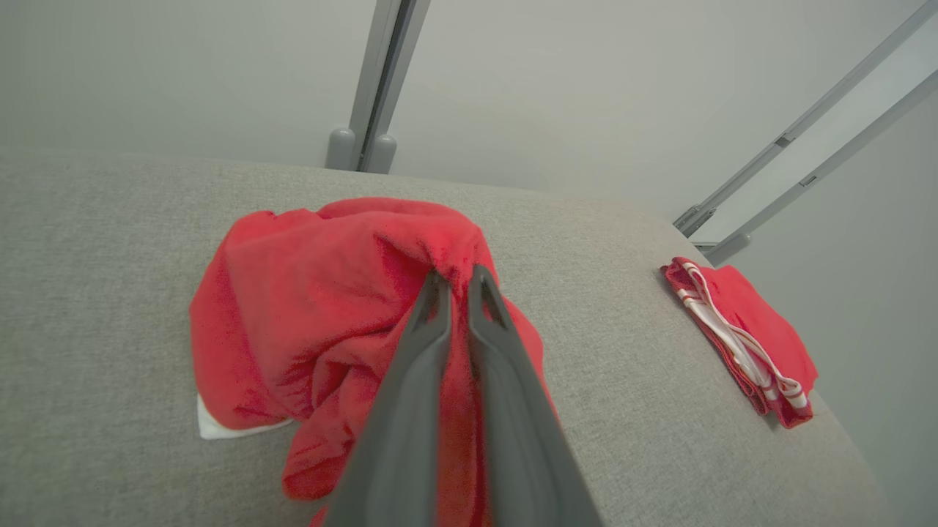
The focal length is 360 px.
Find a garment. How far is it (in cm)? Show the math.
Pixel: (753, 337)
Endpoints: (705, 268), (808, 419)
Size in the image = sqrt((808 - 705)^2 + (419 - 268)^2) = 183 px
Real size: about 17.9 cm
Distance from the camera = focal length * real size / size in the image = 360 * 17.9 / 183 = 35.2 cm
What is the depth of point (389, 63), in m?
0.52
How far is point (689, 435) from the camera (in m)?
0.27
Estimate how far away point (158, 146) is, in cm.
48.4
